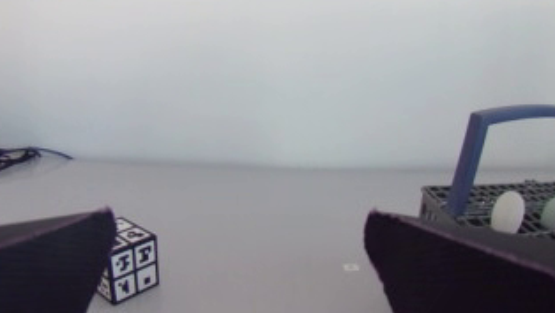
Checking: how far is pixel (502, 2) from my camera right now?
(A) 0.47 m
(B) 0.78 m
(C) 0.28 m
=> B
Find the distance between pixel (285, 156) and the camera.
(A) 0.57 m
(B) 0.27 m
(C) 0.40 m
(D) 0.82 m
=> D
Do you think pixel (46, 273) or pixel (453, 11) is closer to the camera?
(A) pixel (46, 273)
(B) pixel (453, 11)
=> A
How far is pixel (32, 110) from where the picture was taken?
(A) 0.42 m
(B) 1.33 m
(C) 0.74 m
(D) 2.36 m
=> C
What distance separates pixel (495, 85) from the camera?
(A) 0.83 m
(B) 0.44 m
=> A
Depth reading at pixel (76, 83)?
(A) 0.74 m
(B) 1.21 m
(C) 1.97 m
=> A
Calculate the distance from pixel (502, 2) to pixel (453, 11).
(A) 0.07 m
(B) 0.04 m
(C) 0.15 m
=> C
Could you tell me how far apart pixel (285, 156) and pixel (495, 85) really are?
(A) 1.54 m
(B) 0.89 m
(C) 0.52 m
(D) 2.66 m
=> C
